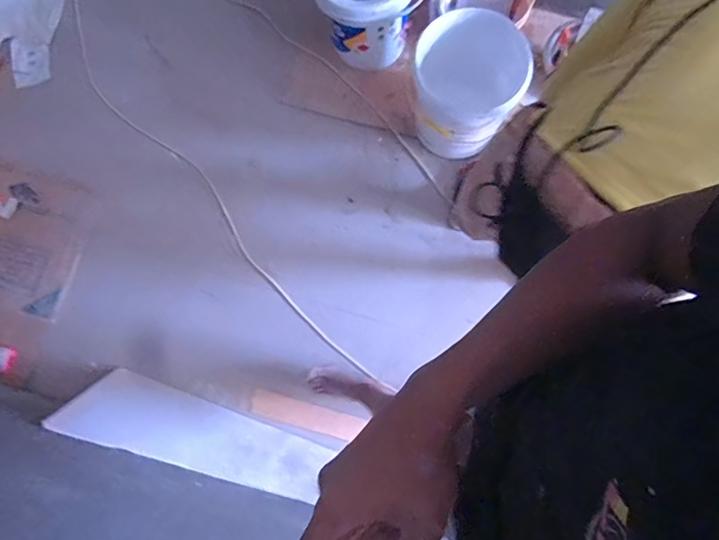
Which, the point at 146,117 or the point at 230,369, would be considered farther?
the point at 146,117

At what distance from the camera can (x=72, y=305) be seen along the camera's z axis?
1.52 m

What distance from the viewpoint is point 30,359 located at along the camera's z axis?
4.823 ft

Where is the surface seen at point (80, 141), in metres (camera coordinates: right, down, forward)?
(-0.955, -0.446, 1.635)

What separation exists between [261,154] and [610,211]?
4.101 feet

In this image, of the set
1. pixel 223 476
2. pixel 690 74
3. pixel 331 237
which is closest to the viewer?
pixel 690 74

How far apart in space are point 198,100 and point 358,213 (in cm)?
71.3

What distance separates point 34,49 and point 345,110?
1.16 meters

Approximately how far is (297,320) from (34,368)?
78.8cm

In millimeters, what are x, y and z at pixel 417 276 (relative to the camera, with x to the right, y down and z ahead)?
(187, 16, 1478)

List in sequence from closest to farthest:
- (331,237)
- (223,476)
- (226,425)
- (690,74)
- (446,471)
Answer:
(446,471) → (690,74) → (223,476) → (226,425) → (331,237)

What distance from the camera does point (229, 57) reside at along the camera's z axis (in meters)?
1.65

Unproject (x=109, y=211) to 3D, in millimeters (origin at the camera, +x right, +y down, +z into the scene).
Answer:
(-831, -199, 1601)

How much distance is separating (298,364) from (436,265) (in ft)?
1.70

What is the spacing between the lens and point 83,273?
61.06 inches

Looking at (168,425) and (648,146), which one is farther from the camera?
(168,425)

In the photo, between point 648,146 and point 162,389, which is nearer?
point 648,146

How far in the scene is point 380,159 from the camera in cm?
152.5

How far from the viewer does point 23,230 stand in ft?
5.06

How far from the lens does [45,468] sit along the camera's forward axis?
1.03m

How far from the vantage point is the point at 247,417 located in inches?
55.15

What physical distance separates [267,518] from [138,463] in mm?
354

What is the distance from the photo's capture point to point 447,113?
1.24 metres
